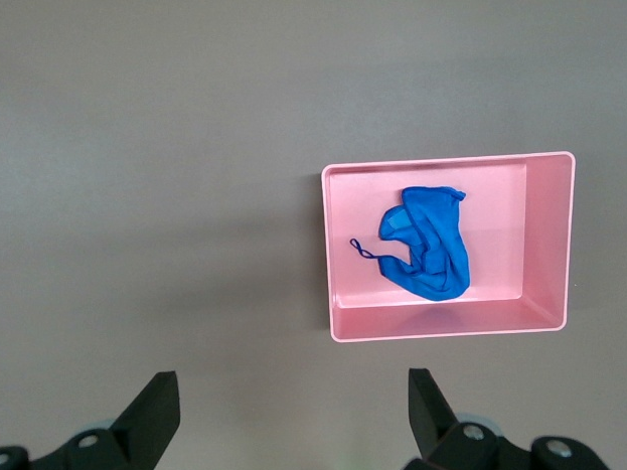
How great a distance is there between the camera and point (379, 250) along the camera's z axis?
609 mm

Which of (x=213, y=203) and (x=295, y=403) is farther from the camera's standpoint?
(x=295, y=403)

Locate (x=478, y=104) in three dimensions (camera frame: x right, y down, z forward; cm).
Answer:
(24.3, -19.3, 56.6)

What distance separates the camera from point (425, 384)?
0.437 ft

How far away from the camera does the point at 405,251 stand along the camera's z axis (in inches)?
23.82

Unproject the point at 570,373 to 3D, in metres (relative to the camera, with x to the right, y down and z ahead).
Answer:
(0.429, 0.232, 0.638)

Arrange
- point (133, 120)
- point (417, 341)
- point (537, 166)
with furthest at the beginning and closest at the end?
point (417, 341) > point (133, 120) > point (537, 166)

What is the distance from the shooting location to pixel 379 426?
2.187ft

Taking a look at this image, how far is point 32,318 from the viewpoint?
0.65 m

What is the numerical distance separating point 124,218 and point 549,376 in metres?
0.74

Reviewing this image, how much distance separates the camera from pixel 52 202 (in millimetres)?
614

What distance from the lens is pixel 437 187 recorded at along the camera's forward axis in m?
0.58

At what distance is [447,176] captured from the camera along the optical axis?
586 mm

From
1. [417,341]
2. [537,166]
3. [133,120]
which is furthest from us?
[417,341]

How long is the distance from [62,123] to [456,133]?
1.946 ft

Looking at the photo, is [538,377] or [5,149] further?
[538,377]

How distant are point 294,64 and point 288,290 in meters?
0.34

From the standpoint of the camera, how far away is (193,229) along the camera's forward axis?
2.014 feet

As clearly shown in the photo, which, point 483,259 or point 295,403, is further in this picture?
point 295,403

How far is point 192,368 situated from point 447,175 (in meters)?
0.52

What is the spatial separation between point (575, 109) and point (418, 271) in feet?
1.09

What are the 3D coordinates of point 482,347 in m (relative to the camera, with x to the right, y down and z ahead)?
(0.279, 0.186, 0.635)

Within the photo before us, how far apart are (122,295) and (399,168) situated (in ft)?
1.60
